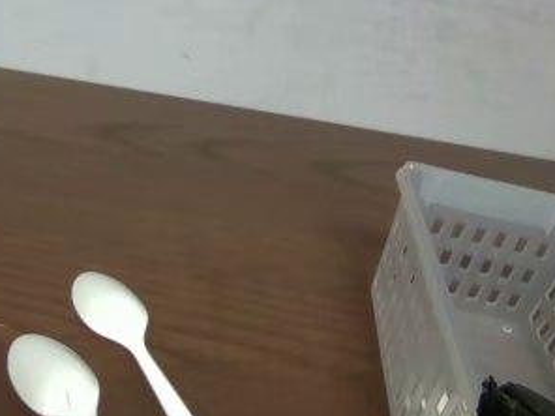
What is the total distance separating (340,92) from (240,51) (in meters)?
0.11

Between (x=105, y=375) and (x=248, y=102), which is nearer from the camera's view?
(x=105, y=375)

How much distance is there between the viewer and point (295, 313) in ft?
1.25

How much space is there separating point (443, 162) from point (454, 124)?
0.06 m

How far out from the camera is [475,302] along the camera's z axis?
425 millimetres

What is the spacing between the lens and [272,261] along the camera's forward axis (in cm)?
41.8

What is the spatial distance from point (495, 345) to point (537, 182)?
291 millimetres

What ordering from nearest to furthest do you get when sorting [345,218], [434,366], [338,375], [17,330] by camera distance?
[434,366] < [17,330] < [338,375] < [345,218]

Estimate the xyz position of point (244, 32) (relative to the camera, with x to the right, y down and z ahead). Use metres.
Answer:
(-0.033, -0.166, 0.578)

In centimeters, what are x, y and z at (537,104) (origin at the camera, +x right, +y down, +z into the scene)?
(26.1, -10.7, 66.4)

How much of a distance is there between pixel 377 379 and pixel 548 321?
0.446 feet

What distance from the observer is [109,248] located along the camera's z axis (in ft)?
1.25

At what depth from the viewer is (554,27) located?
61.9cm

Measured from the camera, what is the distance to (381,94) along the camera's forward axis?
635 mm

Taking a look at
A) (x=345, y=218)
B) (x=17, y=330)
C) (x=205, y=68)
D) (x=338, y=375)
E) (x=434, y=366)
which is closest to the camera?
(x=434, y=366)

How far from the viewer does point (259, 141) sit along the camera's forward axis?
569mm

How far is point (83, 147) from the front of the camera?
0.48 m

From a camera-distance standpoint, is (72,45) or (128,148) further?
(72,45)

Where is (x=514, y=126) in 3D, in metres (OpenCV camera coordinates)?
(0.244, -0.086, 0.678)

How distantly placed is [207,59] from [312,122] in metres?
0.13

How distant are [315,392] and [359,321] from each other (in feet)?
0.24

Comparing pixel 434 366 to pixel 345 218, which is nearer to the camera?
pixel 434 366

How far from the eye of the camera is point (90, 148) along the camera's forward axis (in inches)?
18.94
